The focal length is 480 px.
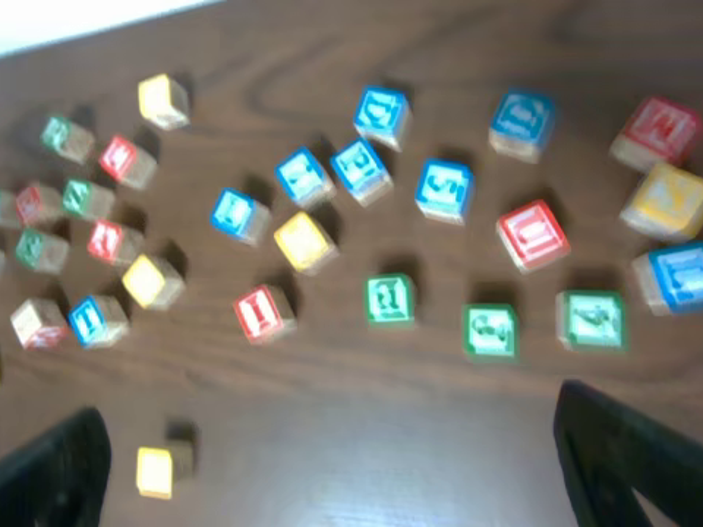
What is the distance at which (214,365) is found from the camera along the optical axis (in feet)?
1.248

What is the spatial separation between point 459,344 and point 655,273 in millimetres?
122

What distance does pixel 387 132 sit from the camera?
0.337m

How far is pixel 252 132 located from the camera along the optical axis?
0.400 m

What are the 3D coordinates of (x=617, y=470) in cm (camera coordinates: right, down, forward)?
(4.3, 3.4, 8.1)

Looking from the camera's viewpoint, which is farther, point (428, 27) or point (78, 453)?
point (428, 27)

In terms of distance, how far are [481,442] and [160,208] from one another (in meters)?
0.322

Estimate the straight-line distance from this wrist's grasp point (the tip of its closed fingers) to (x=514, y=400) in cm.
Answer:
25.9

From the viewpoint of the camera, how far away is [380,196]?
363 mm

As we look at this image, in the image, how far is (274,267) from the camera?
37.8cm

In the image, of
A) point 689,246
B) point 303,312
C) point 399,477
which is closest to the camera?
point 689,246

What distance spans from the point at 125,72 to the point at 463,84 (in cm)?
32.3

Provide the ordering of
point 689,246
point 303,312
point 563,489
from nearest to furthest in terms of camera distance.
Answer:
point 689,246
point 563,489
point 303,312

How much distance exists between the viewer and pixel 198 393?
1.250 feet

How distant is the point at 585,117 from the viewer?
1.092 ft

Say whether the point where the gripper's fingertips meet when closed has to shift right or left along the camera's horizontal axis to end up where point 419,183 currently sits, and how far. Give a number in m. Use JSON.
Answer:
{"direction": "right", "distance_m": 0.053}

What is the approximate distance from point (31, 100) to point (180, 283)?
0.289 m

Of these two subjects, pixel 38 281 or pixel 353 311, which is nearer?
pixel 353 311

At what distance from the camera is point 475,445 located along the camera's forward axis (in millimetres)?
322

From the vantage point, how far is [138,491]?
1.260 feet

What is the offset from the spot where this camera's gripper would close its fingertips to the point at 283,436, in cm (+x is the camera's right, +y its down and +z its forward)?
(-4.5, 9.7, 26.3)

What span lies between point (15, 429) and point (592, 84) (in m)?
0.567

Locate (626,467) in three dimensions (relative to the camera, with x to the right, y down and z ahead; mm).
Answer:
(43, 32, 78)

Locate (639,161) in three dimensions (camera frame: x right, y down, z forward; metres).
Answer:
(0.179, -0.064, 0.308)

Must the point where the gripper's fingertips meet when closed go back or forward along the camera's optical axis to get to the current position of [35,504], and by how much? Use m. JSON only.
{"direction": "back", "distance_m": 0.024}

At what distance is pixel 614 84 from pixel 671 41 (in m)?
0.042
